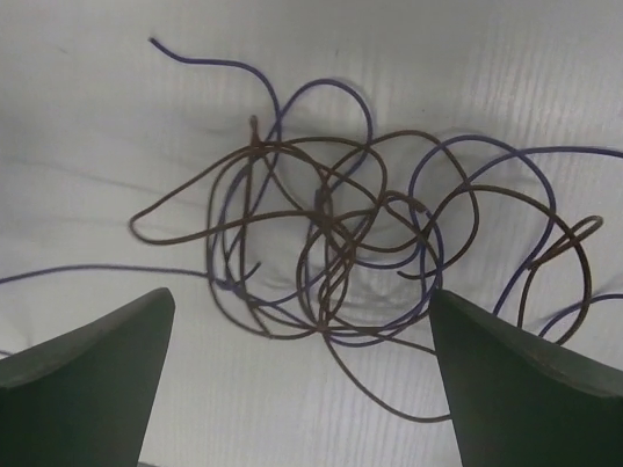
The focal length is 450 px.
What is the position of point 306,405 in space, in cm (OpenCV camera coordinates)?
(-0.2, 9.0, 23.6)

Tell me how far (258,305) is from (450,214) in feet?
0.329

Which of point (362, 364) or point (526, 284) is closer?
point (526, 284)

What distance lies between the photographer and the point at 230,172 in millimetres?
209

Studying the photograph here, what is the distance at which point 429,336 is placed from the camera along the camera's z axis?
20.7 centimetres

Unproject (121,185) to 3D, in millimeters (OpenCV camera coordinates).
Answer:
(-93, -23, 222)

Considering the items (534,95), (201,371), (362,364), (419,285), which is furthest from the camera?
(201,371)

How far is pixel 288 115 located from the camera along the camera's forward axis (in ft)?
0.648

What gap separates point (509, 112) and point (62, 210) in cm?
21.5

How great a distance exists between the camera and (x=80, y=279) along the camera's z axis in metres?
0.242

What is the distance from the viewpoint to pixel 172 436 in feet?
0.855

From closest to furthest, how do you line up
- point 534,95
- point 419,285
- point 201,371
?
1. point 534,95
2. point 419,285
3. point 201,371

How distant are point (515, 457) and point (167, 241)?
0.591 ft

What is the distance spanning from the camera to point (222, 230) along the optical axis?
0.711 feet

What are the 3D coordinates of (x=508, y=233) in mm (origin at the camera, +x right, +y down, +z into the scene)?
(80, 0, 186)

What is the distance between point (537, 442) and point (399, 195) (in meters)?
0.122

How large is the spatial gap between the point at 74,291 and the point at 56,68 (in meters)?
0.113

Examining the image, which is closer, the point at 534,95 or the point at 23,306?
the point at 534,95

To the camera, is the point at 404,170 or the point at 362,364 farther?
the point at 362,364

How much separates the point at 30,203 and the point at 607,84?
0.876ft

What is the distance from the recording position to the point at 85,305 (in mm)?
246

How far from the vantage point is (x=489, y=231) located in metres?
0.188

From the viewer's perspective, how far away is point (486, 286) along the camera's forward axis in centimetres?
19.3
